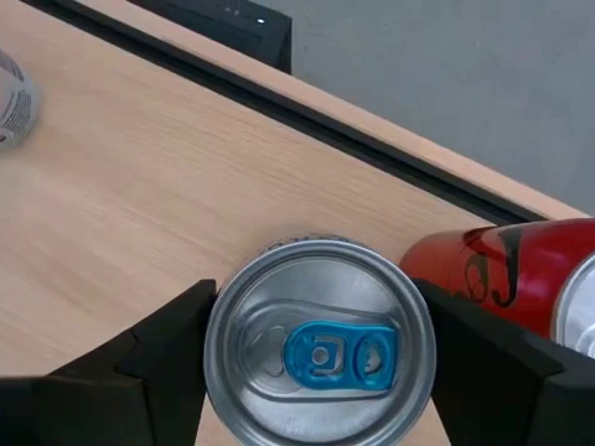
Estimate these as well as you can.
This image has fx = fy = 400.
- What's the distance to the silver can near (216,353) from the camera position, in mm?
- 83 millimeters.
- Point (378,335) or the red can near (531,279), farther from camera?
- The red can near (531,279).
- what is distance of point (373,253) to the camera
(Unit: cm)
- 9.0 centimeters.
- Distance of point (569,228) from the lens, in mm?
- 120 millimeters.
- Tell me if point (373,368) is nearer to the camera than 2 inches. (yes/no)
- No.
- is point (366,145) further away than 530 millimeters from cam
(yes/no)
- No.
